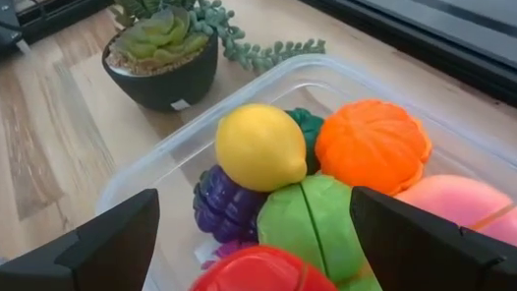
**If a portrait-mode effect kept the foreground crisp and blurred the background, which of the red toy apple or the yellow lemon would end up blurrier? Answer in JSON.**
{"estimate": "the yellow lemon"}

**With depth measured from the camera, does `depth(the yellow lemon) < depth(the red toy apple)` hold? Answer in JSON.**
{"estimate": "no"}

